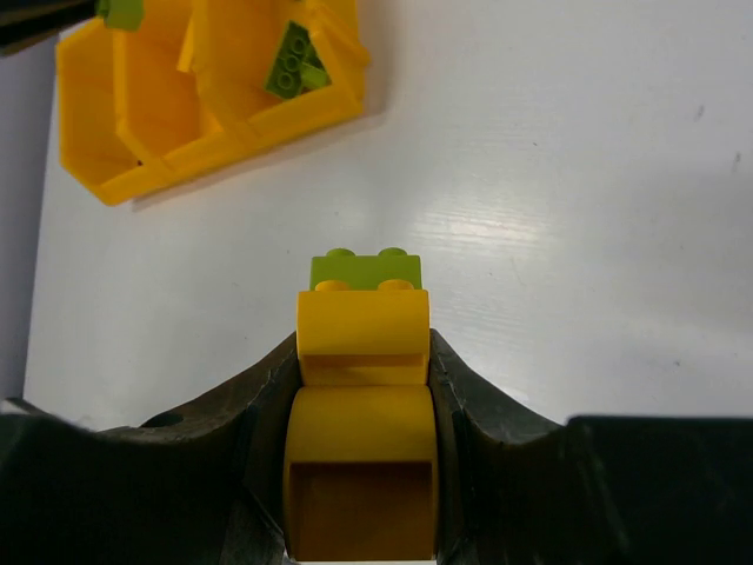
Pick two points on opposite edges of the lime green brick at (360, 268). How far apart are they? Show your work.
True size ≈ 3.2 cm
Edges: (311, 268), (420, 268)
Apparent size = 420 − 311 = 109 px
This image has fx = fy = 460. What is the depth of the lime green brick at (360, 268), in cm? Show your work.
Distance from the camera = focal length × true size / apparent size = 460 × 3.2 / 109 = 13.5 cm
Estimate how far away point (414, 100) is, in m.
0.369
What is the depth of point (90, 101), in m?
0.524
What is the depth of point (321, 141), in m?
0.416
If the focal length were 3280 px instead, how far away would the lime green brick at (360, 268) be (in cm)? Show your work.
Distance from the camera = focal length × true size / apparent size = 3280 × 3.2 / 109 = 96.3 cm
